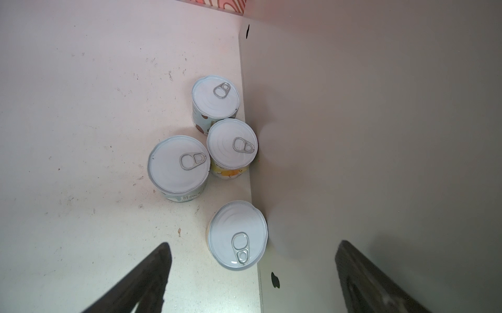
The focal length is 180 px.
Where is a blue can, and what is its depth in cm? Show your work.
Pixel: (215, 97)
Opposite edges: (198, 79), (223, 118)
Span in pixels = √((223 - 198)² + (118 - 79)²) = 46 px
Real span ≈ 7.2 cm
Depth = focal length × real span / span in pixels = 180 × 7.2 / 46 = 28.2 cm
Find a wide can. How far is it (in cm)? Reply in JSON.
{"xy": [178, 163], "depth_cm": 22.4}
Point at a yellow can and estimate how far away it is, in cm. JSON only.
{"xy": [232, 143], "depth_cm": 25.5}
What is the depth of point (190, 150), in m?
0.23
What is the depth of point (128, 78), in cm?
30.7
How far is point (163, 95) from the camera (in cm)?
31.5
